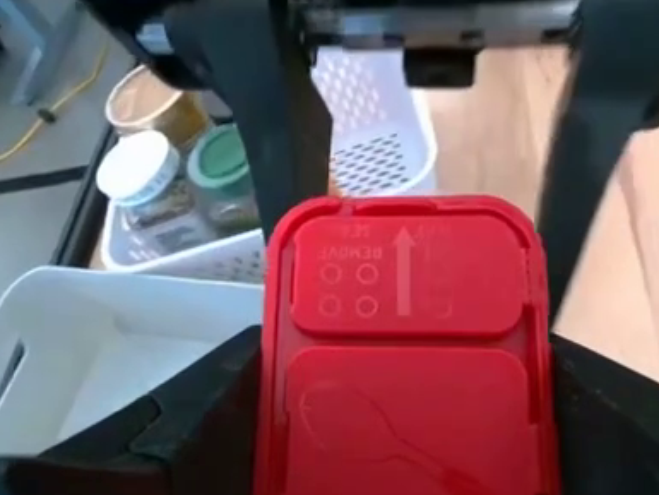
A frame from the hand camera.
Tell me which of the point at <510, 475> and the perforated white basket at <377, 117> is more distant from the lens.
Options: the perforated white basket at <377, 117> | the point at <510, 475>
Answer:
the perforated white basket at <377, 117>
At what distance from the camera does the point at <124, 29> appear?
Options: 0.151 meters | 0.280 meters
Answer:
0.151 meters
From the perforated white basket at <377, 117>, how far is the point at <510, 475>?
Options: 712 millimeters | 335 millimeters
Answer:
335 millimeters
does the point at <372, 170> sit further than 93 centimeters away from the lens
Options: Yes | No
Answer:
No
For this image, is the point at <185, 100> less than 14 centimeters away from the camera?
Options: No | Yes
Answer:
No
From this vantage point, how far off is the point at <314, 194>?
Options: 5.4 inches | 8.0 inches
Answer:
5.4 inches
